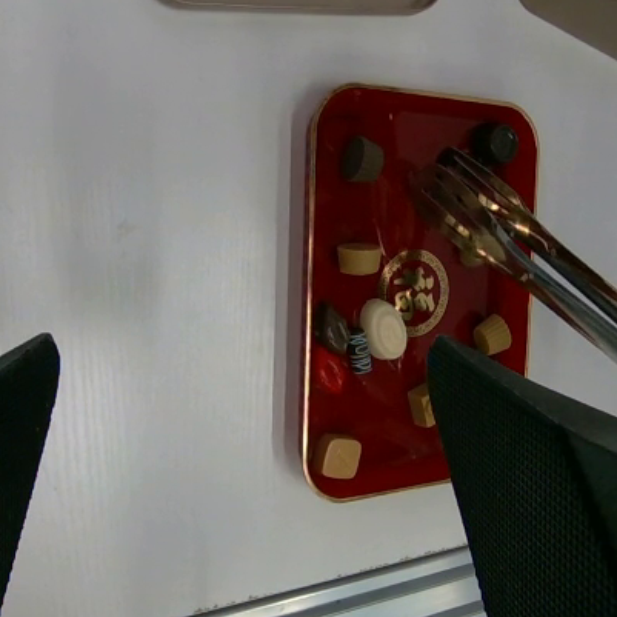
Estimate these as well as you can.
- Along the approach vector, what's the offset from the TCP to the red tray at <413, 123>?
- about 8.8 inches
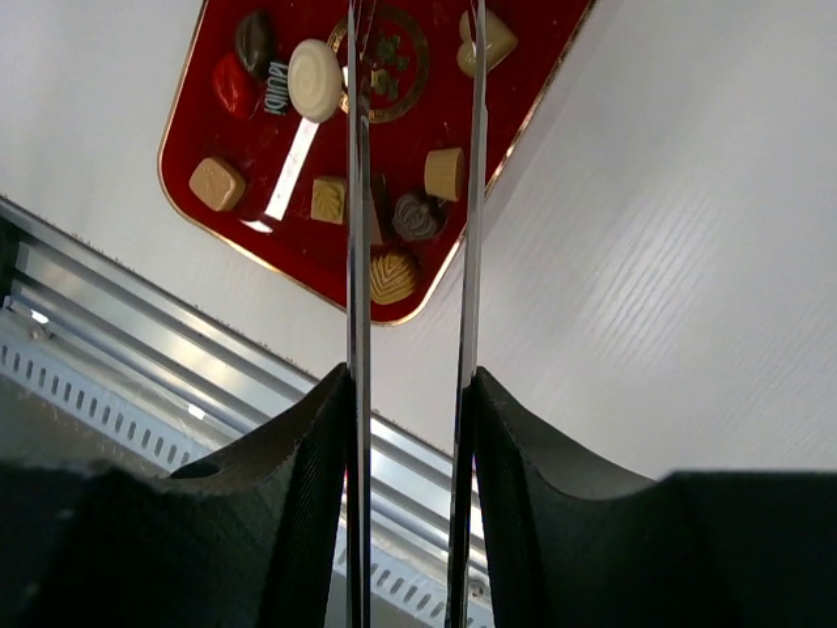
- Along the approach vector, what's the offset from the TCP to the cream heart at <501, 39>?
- about 6.4 inches
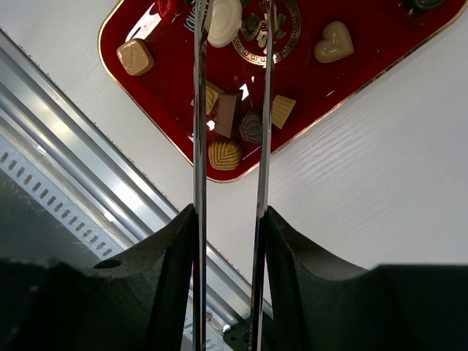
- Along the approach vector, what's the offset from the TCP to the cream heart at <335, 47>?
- about 4.8 inches
